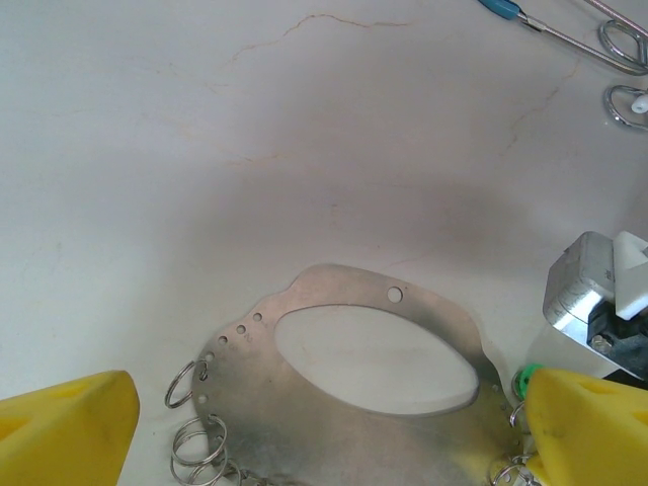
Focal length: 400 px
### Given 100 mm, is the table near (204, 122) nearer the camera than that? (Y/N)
N.

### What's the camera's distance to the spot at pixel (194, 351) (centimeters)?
It's roughly 18.1 cm from the lens.

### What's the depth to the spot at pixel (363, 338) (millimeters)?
Roughly 204 mm from the viewpoint.

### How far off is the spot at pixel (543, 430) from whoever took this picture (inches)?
It's 3.5 in away.

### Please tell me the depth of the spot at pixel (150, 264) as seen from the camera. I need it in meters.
That's 0.186 m.

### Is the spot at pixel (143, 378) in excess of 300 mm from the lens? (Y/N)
N.

